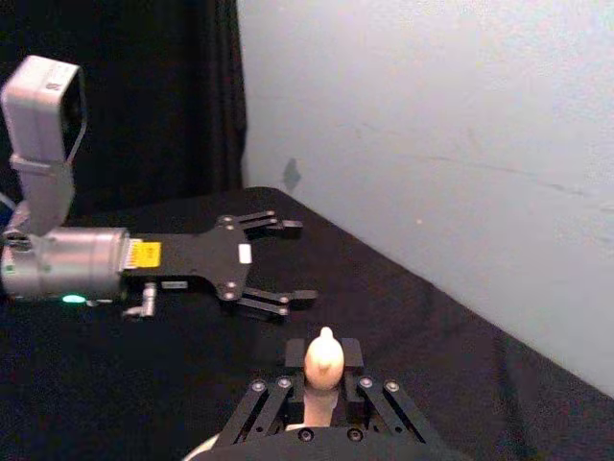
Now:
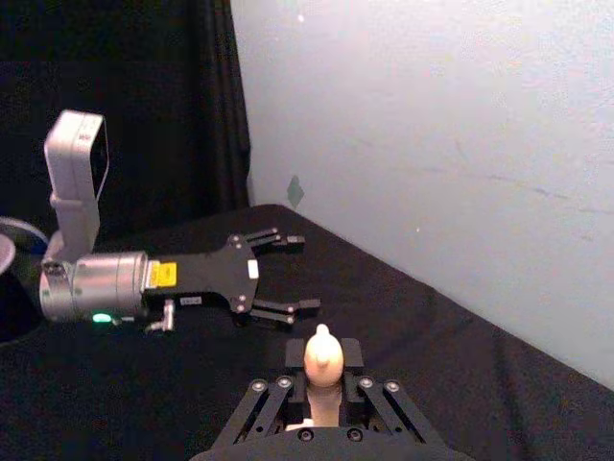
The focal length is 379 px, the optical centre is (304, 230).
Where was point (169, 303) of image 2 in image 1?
[150, 287]
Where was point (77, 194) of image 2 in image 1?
[43, 154]
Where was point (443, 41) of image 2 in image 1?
[462, 19]
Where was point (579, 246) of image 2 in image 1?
[594, 246]
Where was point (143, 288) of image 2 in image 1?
[121, 268]
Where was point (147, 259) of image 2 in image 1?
[127, 237]
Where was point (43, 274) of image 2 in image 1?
[6, 246]
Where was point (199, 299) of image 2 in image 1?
[183, 283]
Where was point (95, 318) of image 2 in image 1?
[66, 299]
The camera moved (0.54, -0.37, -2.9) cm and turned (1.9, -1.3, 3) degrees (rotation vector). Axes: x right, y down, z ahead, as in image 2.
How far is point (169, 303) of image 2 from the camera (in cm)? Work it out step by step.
In image 1: (150, 287)
Lens distortion: small
Without the rotation = (150, 287) rotated by (-1.9, 1.3, -3) degrees = (163, 307)
Disparity in x = 163 - 169 = -6 px, too small to triangulate
Depth ≈ 31.5 cm
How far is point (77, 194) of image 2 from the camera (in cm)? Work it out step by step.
In image 1: (43, 154)
Lens distortion: small
Without the rotation = (43, 154) rotated by (-1.9, 1.3, -3) degrees = (54, 181)
Disparity in x = 54 - 77 = -23 px
Pixels from centre = 54 - 304 = -250 px
Depth = (focal length · move right - pixels from centre · move ahead) / disparity = (379 · 0.54 - (-250) · (-2.9)) / (-23) = (204.66 - 725) / (-23) = -520.34 / (-23) = 22.6 cm
